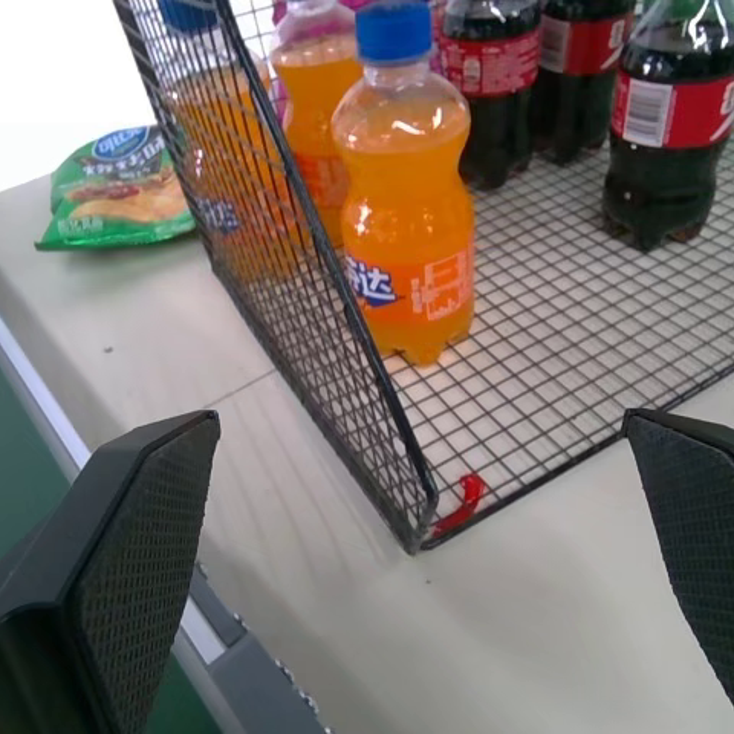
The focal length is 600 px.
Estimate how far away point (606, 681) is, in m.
0.19
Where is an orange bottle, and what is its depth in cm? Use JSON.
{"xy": [402, 118], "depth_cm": 23.0}
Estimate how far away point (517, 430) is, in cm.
27.1
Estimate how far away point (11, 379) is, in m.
0.23
